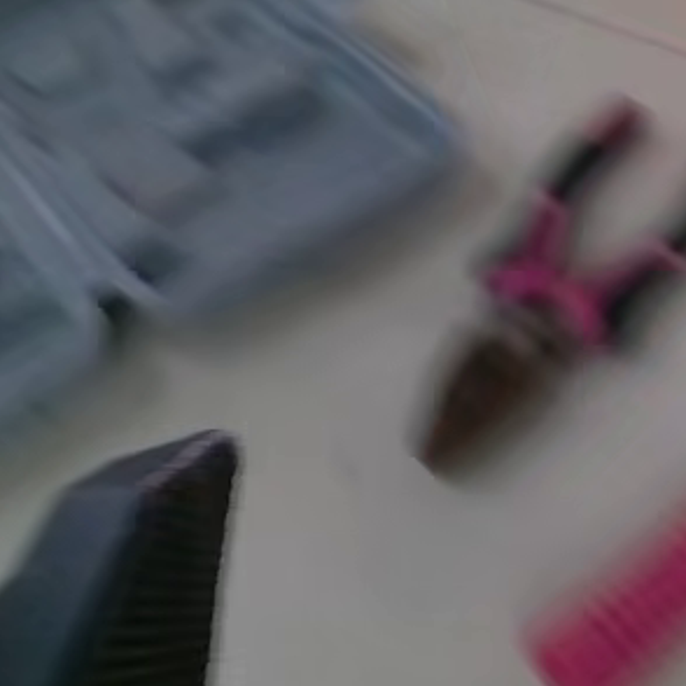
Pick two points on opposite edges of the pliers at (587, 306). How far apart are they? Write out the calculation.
Actual size ≈ 4.3 cm
Edges: (512, 246), (629, 339)
Apparent size = √((629 − 512)² + (339 − 246)²) = 149 px
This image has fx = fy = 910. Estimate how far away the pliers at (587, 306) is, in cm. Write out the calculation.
Distance from the camera = focal length × actual size ÷ apparent size = 910 × 4.3 ÷ 149 = 26.3 cm
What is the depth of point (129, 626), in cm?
6.6
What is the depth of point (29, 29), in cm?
34.2
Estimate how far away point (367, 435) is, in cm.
24.0
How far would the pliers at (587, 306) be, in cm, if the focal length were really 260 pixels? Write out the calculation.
Distance from the camera = focal length × actual size ÷ apparent size = 260 × 4.3 ÷ 149 = 7.5 cm
